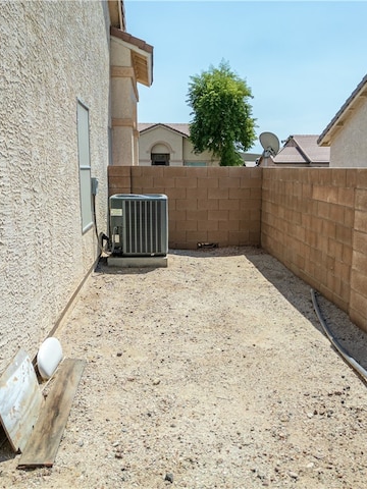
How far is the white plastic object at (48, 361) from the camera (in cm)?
369.1
